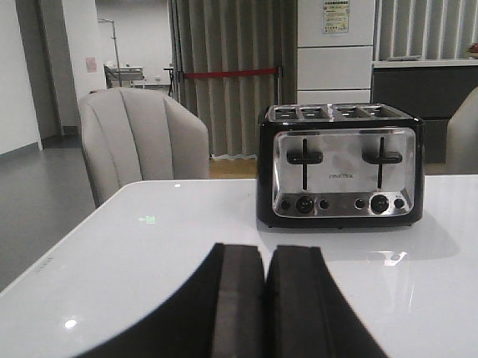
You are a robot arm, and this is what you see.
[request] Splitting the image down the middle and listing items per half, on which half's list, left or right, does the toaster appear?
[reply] right
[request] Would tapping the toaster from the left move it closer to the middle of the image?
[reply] no
